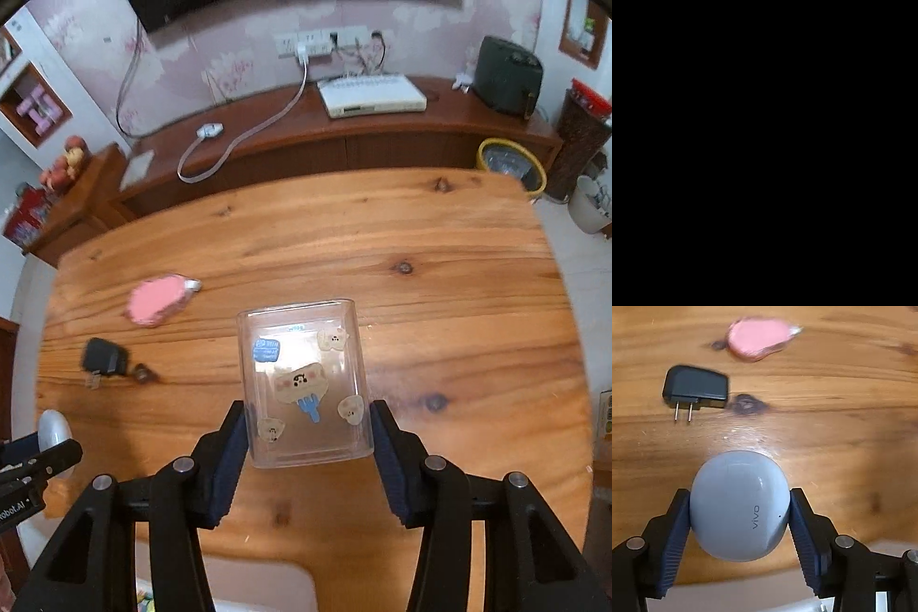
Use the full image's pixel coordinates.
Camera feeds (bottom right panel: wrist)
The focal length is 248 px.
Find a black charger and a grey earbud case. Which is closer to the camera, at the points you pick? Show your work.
Black charger: at (696, 388), depth ~ 21.2 cm
Grey earbud case: at (739, 505), depth ~ 9.6 cm
Comparison: 9.6 < 21.2
Answer: grey earbud case
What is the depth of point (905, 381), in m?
0.27
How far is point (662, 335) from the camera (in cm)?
24.3
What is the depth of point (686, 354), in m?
0.24
